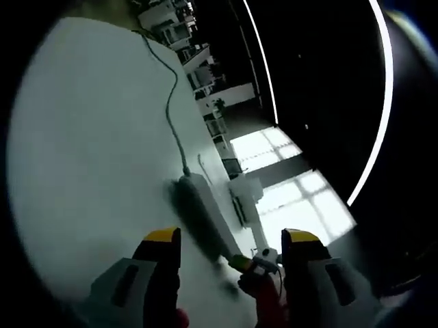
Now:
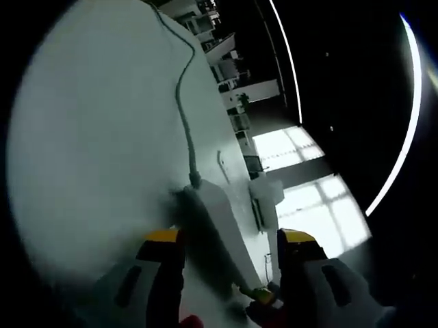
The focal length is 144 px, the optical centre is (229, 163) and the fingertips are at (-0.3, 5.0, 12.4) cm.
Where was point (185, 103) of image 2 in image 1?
[173, 121]
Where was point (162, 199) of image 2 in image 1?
[158, 191]
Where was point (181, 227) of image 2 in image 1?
[176, 216]
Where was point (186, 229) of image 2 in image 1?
[182, 216]
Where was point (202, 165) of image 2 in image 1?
[188, 163]
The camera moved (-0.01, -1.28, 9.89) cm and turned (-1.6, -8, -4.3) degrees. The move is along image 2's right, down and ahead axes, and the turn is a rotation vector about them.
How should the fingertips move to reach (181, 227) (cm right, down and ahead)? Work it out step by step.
Same point in image 1: (176, 216)
Lens distortion: too large to triangulate
Estimated depth ≈ 14.8 cm
Right of the camera ≈ -5.6 cm
Down from the camera ≈ 7.4 cm
From the fingertips = (right, down, depth) - fingertips = (-5.6, 7.4, 14.8) - (-0.3, 5.0, 12.4) = (-5.3, 2.4, 2.4) cm
If I closed now, would that point be between the fingertips? no
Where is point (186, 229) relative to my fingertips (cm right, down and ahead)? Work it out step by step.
Same point in image 1: (182, 216)
Lens distortion: too large to triangulate
Estimated depth ≈ 15.8 cm
Right of the camera ≈ -5.2 cm
Down from the camera ≈ 8.0 cm
From the fingertips = (right, down, depth) - fingertips = (-5.2, 8.0, 15.8) - (-0.3, 5.0, 12.4) = (-4.9, 3.0, 3.4) cm
If I closed now, would that point be between the fingertips? no
